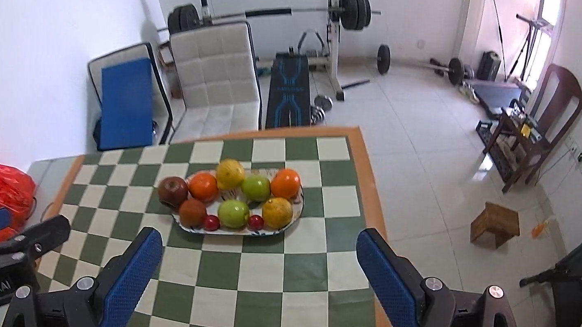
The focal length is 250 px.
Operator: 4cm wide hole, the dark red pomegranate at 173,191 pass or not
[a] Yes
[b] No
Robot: b
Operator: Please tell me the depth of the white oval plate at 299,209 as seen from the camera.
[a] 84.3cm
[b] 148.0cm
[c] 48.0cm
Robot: c
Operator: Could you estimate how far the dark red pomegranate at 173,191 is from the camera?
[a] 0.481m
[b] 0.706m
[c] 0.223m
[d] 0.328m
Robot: a
